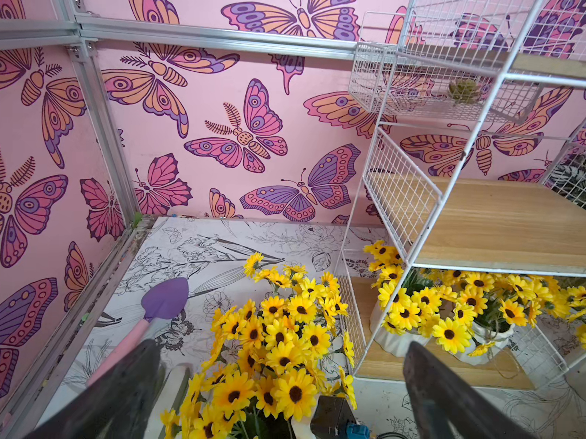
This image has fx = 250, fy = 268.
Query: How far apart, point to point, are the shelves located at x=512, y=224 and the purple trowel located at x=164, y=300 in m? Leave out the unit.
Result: 0.554
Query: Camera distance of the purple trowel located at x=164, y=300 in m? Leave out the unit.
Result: 0.458
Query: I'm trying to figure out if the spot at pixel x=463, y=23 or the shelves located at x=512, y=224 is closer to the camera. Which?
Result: shelves located at x=512, y=224
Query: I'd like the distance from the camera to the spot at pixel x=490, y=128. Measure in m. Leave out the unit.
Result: 0.615
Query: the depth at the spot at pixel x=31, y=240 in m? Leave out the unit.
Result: 0.384
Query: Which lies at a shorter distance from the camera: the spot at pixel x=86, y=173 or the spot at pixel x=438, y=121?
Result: spot at pixel x=86, y=173
